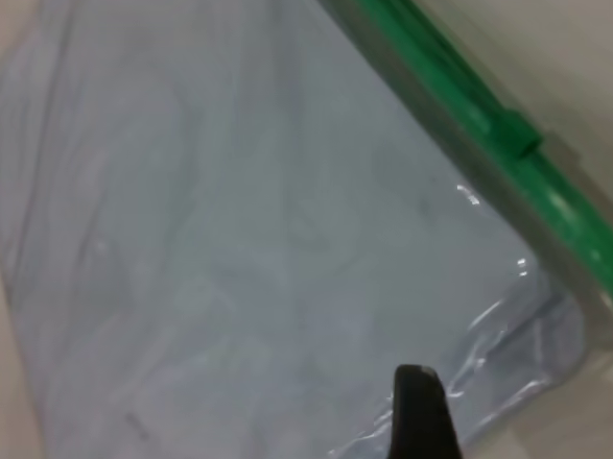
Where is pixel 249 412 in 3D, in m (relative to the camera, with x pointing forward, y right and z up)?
(0.215, -0.019, -0.062)

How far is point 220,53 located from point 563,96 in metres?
0.13

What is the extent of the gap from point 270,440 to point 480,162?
0.366 ft

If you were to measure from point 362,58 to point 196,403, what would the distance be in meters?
0.14

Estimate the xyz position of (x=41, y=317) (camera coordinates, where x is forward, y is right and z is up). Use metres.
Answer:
(0.303, -0.126, -0.042)

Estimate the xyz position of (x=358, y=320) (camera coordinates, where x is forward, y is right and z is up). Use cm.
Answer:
(18.9, 1.6, -2.7)

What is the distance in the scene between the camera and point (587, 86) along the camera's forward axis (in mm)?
157

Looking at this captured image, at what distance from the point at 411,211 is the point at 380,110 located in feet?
0.11

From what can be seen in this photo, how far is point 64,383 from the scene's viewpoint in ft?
0.93

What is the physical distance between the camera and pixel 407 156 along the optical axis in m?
0.18

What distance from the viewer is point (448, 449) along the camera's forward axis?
0.310 feet

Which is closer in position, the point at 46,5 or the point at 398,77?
the point at 398,77

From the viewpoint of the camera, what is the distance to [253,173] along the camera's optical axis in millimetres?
222

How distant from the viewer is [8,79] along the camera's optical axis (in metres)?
0.34

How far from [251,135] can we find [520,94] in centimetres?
9.5

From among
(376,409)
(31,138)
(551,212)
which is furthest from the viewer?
(31,138)

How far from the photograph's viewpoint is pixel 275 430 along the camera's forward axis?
20.9 centimetres

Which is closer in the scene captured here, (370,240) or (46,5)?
(370,240)

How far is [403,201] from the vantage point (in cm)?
18.8

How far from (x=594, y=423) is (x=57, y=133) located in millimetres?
260

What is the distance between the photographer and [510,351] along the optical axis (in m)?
0.16

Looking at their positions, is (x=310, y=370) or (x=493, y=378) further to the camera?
(x=310, y=370)

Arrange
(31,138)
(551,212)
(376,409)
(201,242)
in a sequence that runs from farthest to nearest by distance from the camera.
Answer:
(31,138) > (201,242) > (376,409) > (551,212)
